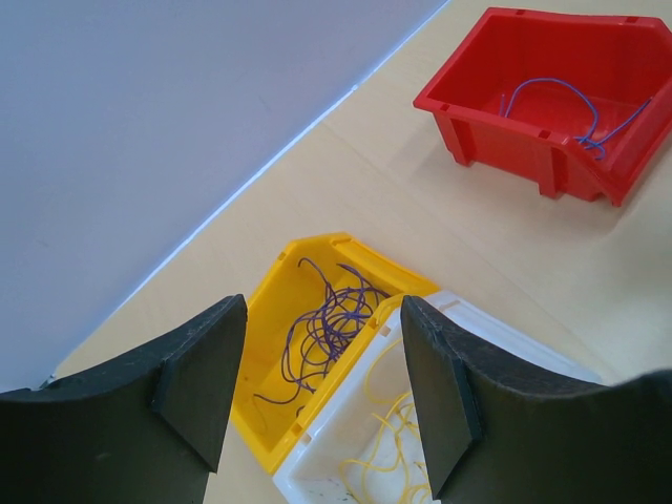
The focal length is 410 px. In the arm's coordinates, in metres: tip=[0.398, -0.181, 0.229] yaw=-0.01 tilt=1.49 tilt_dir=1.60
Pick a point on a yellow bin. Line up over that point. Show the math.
Yellow bin: pixel (290, 291)
Spot straight below the gripper: (462, 417)
Error right in the image ≈ -0.121 m
Error up in the image ≈ 0.111 m
Image right, in the arm's axes = (cos(yaw), sin(yaw)) = (cos(-0.01), sin(-0.01)) = (1.000, -0.010)
Image up, in the arm's axes = (-sin(yaw), cos(yaw)) = (0.010, 1.000)
Move = error right × image right + error up × image up = -0.121 × (1.000, -0.010) + 0.111 × (0.010, 1.000) = (-0.120, 0.112) m
Target = tip + move = (0.398, -0.181) + (-0.120, 0.112) = (0.278, -0.069) m
Distance to move = √((-0.120)² + 0.112²) = 0.164 m
Already lined up (within 0.02 m)? 0.164 ≥ 0.02, so no
